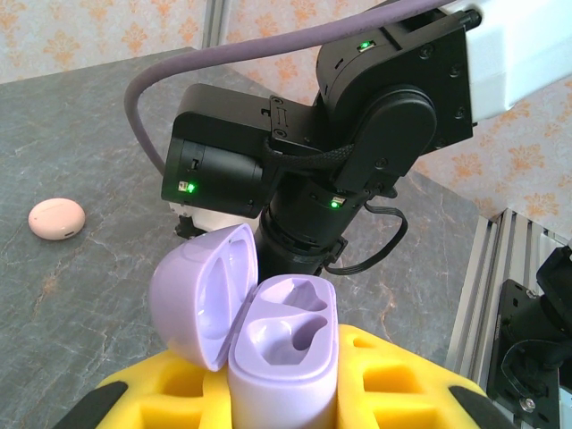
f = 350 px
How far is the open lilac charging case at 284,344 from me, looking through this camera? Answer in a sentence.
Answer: In camera coordinates, the open lilac charging case at 284,344 has a depth of 7.4cm.
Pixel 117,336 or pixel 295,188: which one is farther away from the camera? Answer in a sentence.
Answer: In terms of distance to the camera, between pixel 117,336 and pixel 295,188 the larger belongs to pixel 117,336.
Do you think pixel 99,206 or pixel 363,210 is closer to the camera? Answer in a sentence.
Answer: Of pixel 99,206 and pixel 363,210, nearest the camera position is pixel 99,206.
